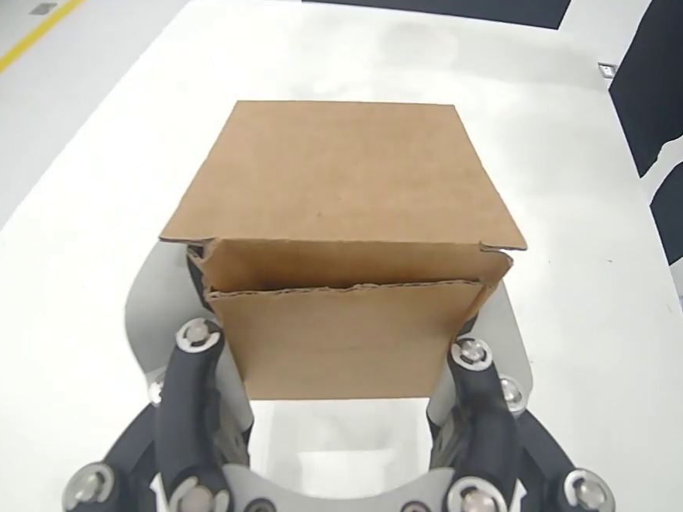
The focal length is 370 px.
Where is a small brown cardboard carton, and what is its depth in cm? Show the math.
Location: (345, 236)
Endpoints: (190, 250), (501, 250)
Span in pixels = 501 - 190 = 311 px
Physical span ~ 7.3 cm
Distance = focal length * physical span / span in pixels = 370 * 7.3 / 311 = 8.7 cm
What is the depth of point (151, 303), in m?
0.091
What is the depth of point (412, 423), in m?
0.243
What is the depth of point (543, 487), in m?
0.073
